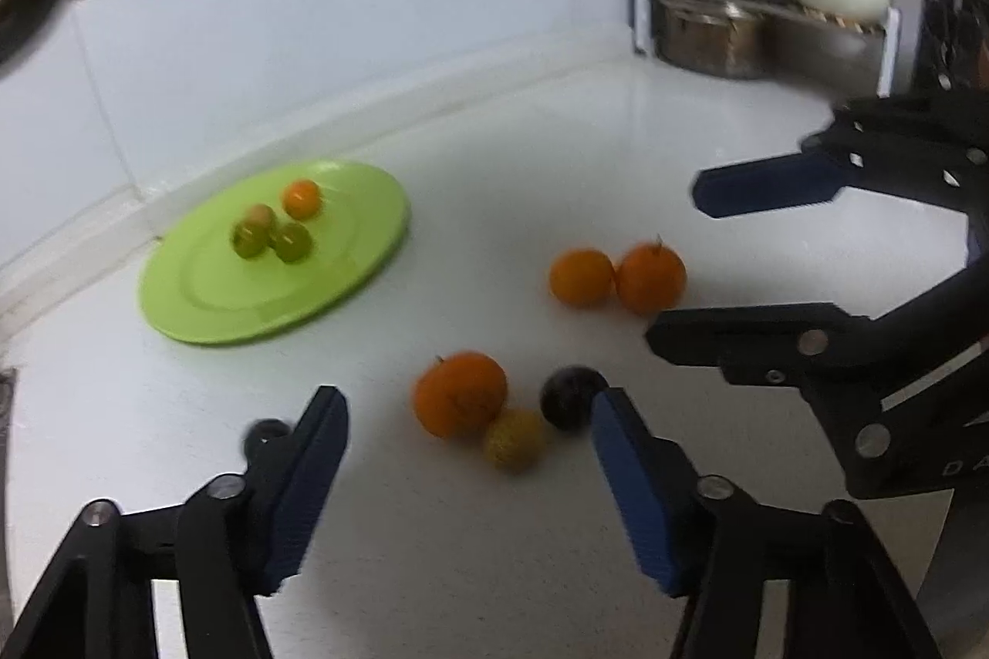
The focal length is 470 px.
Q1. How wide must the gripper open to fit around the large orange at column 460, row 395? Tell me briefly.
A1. About 0.04 m.

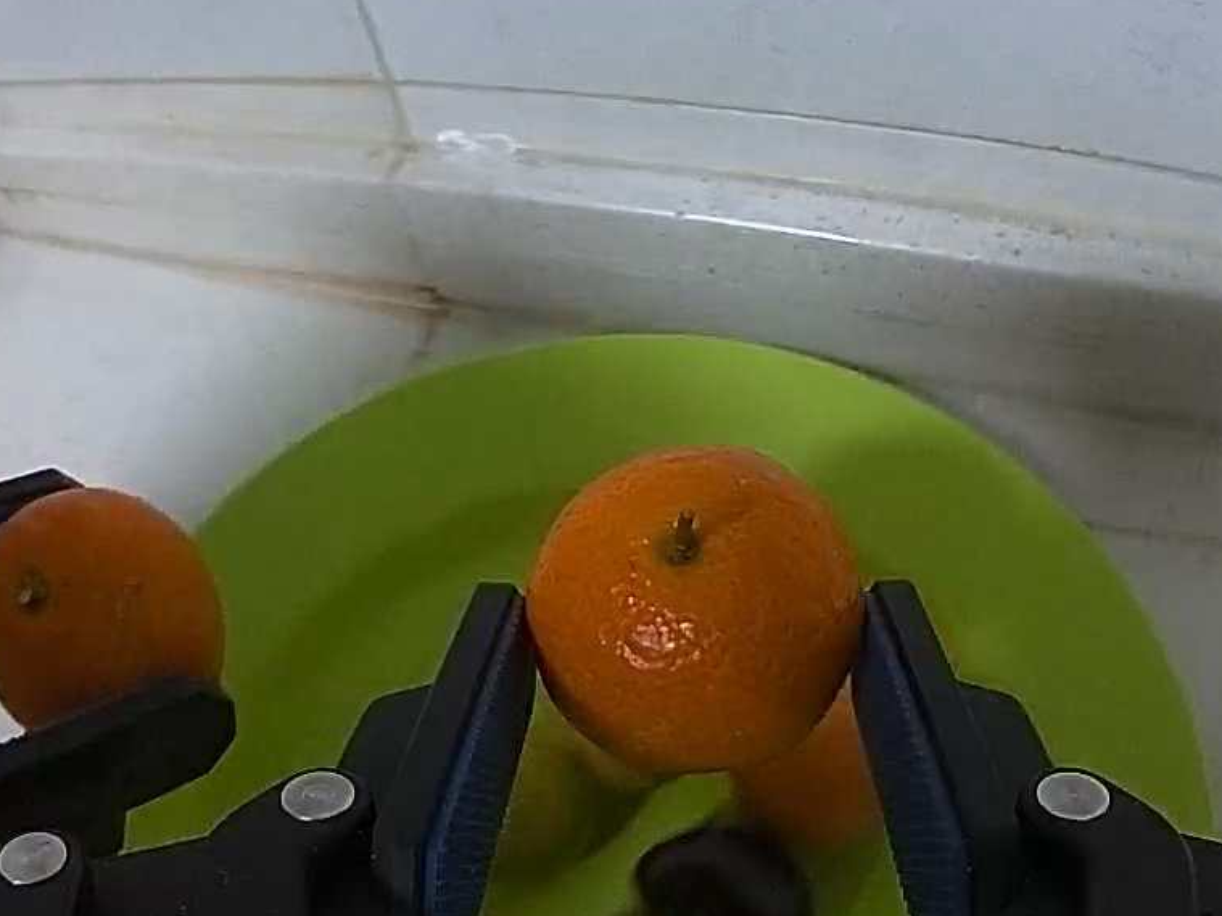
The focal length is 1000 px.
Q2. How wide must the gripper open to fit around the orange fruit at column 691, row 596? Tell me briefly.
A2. About 0.04 m.

